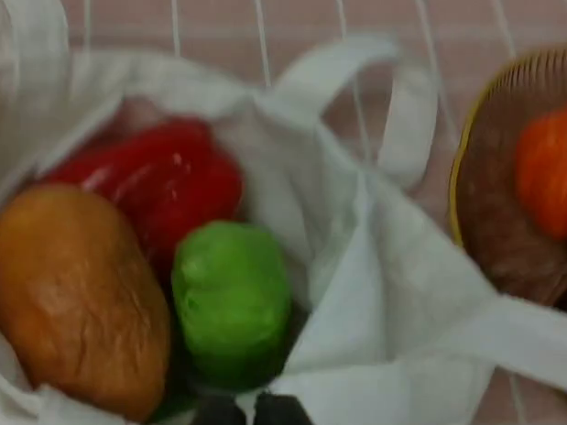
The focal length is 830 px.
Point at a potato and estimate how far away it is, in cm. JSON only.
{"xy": [70, 291], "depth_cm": 24.4}
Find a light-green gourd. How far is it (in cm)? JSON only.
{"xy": [233, 293], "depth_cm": 26.0}
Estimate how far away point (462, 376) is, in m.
0.256
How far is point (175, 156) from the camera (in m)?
0.302
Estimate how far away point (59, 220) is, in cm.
25.4
